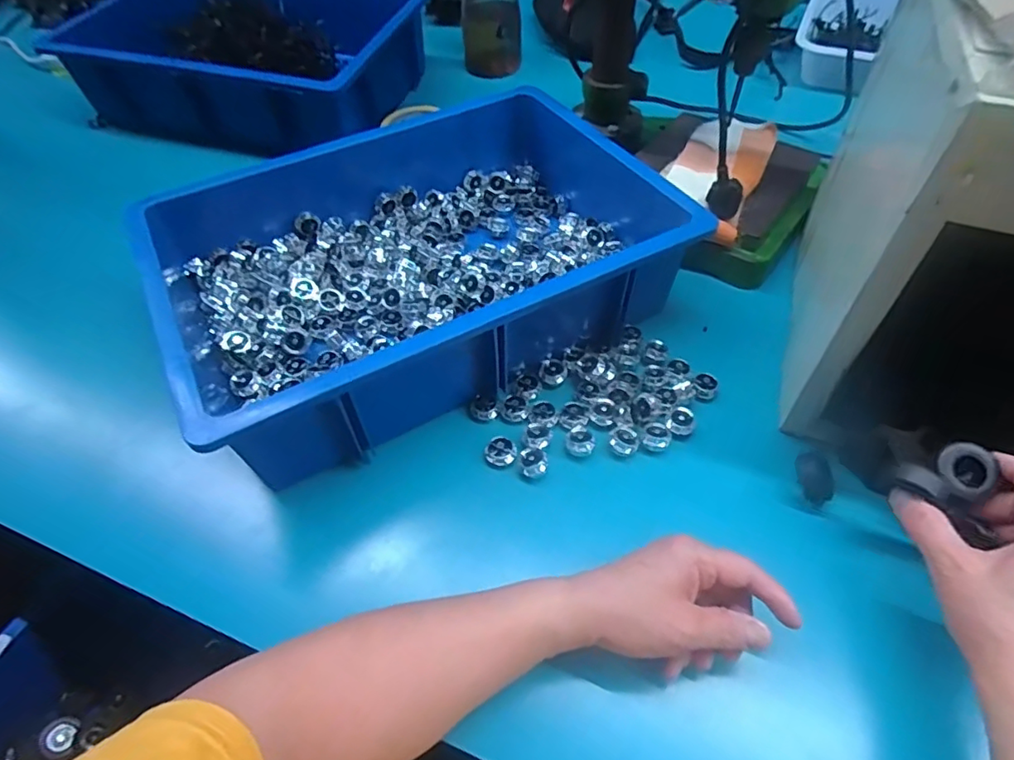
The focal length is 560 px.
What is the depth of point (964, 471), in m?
0.349
